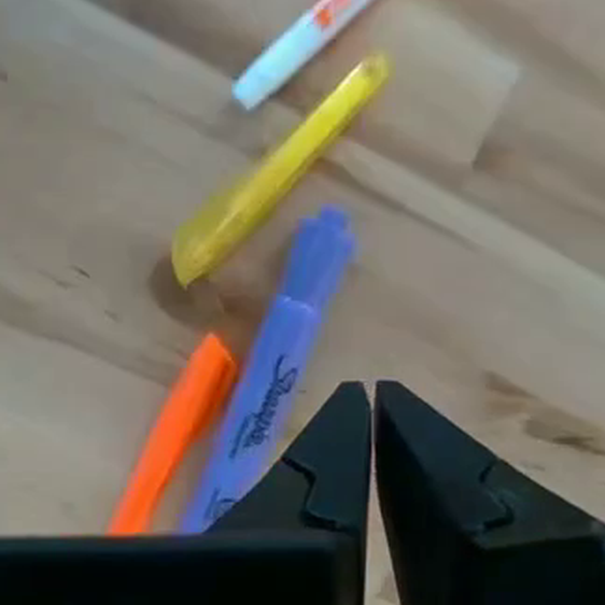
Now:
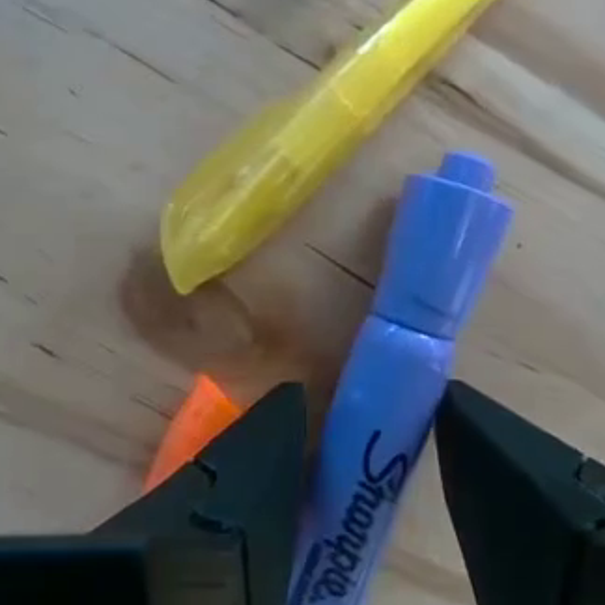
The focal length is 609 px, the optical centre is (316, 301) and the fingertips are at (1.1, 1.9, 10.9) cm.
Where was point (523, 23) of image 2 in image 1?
[372, 127]
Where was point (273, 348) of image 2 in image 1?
[235, 314]
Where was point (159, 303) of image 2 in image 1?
[171, 289]
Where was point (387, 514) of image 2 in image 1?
[286, 399]
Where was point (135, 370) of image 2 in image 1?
[159, 327]
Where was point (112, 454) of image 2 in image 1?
[149, 373]
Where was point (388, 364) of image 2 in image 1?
[288, 319]
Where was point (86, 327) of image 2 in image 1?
[132, 303]
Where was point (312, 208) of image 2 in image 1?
[254, 235]
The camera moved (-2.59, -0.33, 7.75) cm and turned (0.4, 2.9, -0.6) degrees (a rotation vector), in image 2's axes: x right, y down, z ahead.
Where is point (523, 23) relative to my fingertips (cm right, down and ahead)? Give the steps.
Same point in image 1: (372, 127)
Lens distortion: small
With the camera's turn undone = (372, 127) rotated by (-0.4, -2.9, 0.6) degrees = (343, 133)
Shift in x = 343 - 523 = -180 px
Pixels from centre = 343 - 316 = 27 px
Depth = (focal length · move right - pixels from centre · move ahead) / shift = (609 · (-2.59) - 27 · 7.75) / (-180) = (-1577.31 - 209.25) / (-180) = -1786.56 / (-180) = 9.9 cm
Right of the camera = (x - centre x) · depth / focal length = (523 - 316) · 9.9 / 609 = 3.4 cm
Down from the camera = (y - centre y) · depth / focal length = (23 - 301) · 9.9 / 609 = -4.5 cm
From the fingertips = (right, down, depth) - fingertips = (3.4, -4.5, 9.9) - (1.1, 1.9, 10.9) = (2.3, -6.4, -1.0) cm
Between the fingers? no
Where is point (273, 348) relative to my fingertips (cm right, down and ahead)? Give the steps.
Same point in image 1: (235, 314)
Lens distortion: small
With the camera's turn undone = (235, 314) rotated by (-0.4, -2.9, 0.6) degrees = (203, 317)
Shift in x = 203 - 273 = -70 px
Pixels from centre = 203 - 316 = -113 px
Depth = (focal length · move right - pixels from centre · move ahead) / shift = (609 · (-2.59) - (-113) · 7.75) / (-70) = (-1577.31 - (-875.75)) / (-70) = -701.56 / (-70) = 10.0 cm
Right of the camera = (x - centre x) · depth / focal length = (273 - 316) · 10.0 / 609 = -0.7 cm
Down from the camera = (y - centre y) · depth / focal length = (348 - 301) · 10.0 / 609 = 0.8 cm
From the fingertips = (right, down, depth) - fingertips = (-0.7, 0.8, 10.0) - (1.1, 1.9, 10.9) = (-1.8, -1.1, -0.9) cm
Between the fingers? maybe
